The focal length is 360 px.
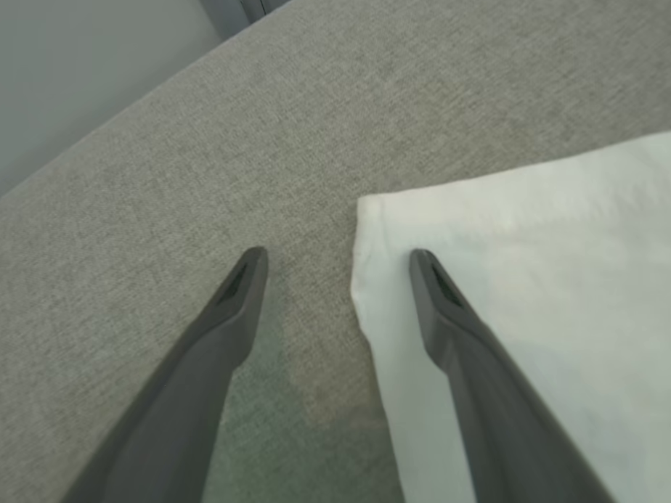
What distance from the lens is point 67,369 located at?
4.28 inches

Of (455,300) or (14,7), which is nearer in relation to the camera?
(455,300)

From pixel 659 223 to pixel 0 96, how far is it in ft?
1.636

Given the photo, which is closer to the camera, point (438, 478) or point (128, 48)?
point (438, 478)

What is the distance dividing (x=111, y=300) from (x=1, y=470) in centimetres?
6.2

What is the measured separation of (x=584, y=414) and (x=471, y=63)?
112mm

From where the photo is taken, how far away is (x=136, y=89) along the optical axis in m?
0.403

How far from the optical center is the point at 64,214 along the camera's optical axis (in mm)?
126

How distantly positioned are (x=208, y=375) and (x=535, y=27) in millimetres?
151

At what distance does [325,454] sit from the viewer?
96 millimetres

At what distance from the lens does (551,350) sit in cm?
9.6

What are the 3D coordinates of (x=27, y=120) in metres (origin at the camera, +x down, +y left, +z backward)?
(-0.142, 0.333, -0.357)

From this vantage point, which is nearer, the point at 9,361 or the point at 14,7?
the point at 9,361

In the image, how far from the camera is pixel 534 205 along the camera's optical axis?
106 millimetres

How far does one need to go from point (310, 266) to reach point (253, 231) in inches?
0.88

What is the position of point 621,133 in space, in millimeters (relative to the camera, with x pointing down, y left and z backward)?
(-37, -89, -108)

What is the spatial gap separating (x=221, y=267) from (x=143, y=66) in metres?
0.395

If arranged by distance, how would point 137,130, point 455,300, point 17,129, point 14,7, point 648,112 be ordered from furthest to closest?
point 17,129 > point 14,7 > point 137,130 > point 648,112 > point 455,300

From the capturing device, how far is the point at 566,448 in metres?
0.054

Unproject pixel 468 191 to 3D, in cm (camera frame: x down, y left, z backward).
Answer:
(-1.8, -4.1, -10.9)

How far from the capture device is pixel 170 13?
1.166ft

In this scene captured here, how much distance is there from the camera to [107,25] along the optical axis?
32.8cm

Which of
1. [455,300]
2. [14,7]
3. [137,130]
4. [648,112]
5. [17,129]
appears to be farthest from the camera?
[17,129]
